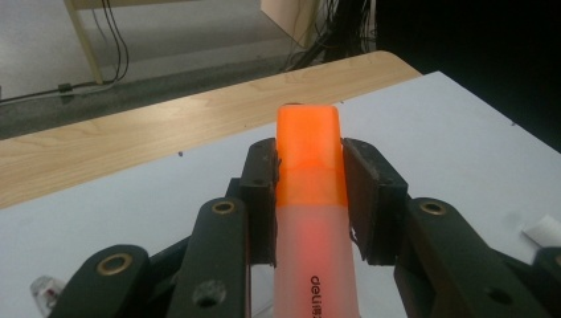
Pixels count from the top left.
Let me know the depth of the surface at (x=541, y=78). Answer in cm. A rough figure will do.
62cm
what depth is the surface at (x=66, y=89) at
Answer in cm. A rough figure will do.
130cm
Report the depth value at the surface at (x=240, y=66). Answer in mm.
1618mm
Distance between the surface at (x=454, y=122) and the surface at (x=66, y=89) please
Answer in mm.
1546mm
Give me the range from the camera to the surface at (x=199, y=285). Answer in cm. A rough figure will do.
5cm
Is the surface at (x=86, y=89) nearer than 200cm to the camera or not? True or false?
true
